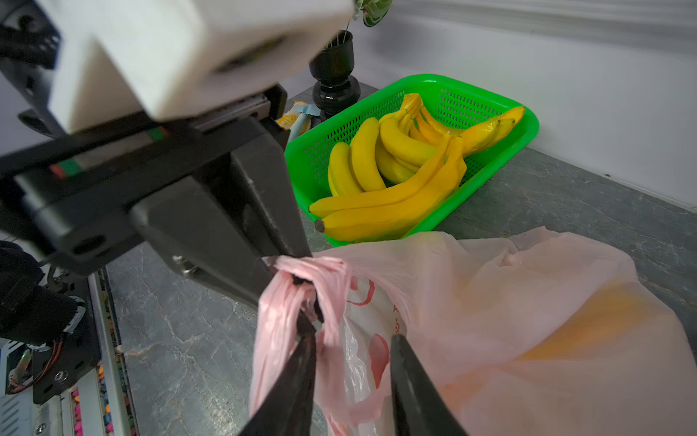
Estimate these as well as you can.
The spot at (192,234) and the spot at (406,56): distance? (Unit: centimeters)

63.8

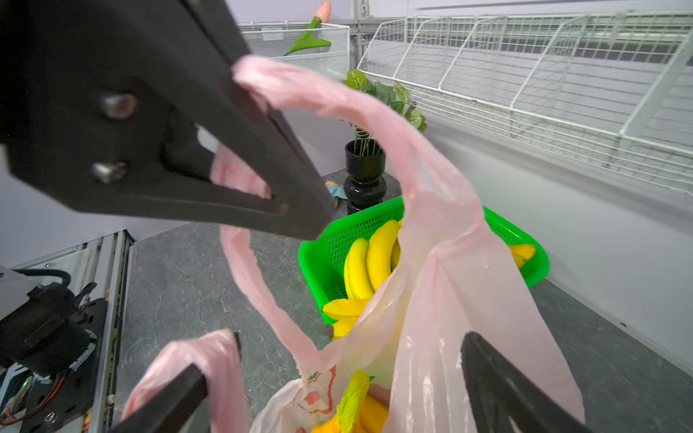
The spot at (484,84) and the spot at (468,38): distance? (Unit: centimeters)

8.5

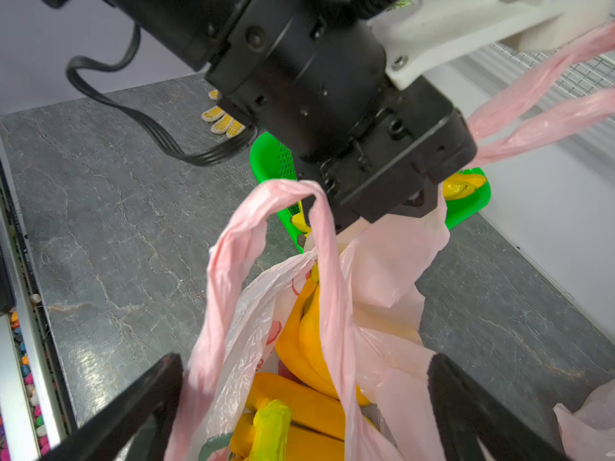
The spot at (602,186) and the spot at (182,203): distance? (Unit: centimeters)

67.1

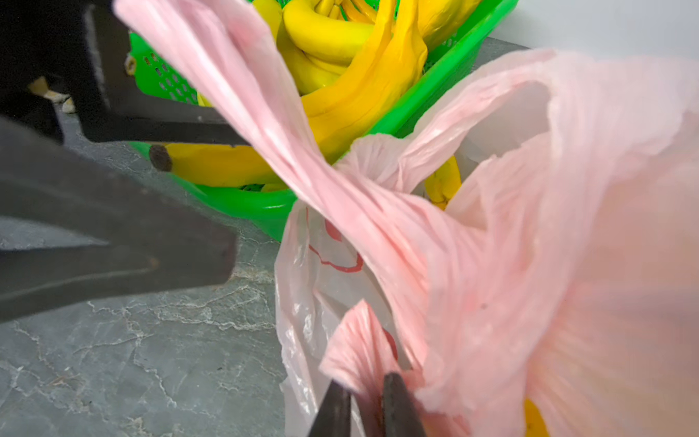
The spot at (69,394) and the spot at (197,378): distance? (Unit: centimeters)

8.6

